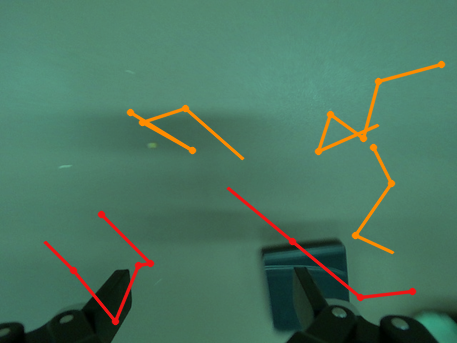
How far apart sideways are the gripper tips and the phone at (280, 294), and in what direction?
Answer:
Right 59 mm
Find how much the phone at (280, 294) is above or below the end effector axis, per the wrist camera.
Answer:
Down 66 mm
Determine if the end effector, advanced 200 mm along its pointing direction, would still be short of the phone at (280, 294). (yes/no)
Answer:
No
